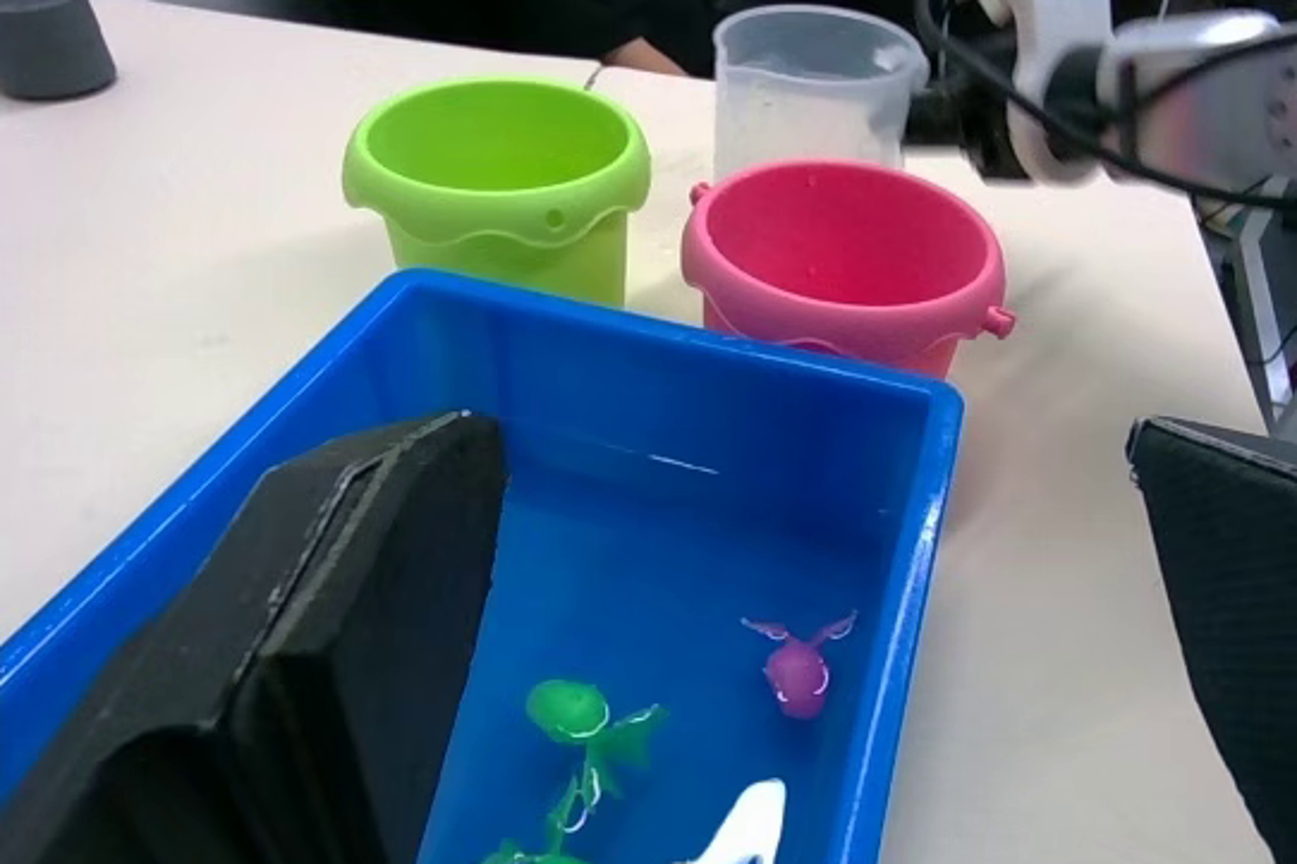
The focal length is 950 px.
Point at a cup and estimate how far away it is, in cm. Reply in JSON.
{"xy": [534, 147], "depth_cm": 41.8}
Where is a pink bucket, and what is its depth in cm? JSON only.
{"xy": [848, 259], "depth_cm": 38.5}
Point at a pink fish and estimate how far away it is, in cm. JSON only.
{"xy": [795, 671], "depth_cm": 28.1}
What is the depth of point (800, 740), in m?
0.271
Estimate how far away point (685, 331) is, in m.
0.310
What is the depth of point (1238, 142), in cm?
35.8
